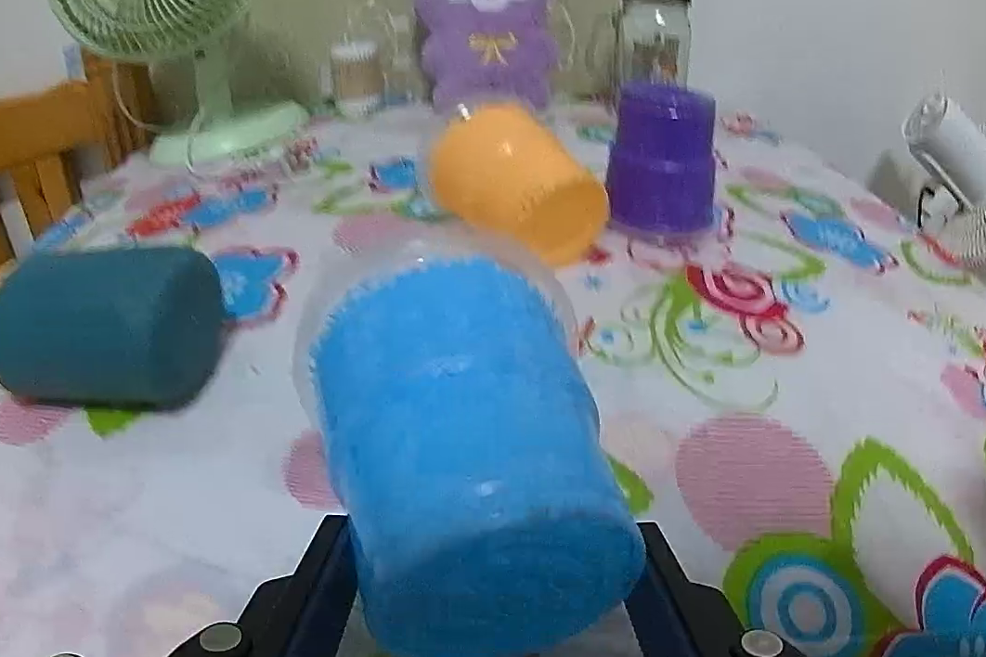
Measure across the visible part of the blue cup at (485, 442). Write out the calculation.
Physical size ≈ 5.3 cm
Endpoints: (334, 488), (596, 410)
Size in pixels = sqrt((596 - 334)^2 + (488 - 410)^2) = 273 px
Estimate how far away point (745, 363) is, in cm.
21.5
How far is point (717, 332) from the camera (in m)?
0.231
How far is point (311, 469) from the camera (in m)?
0.175
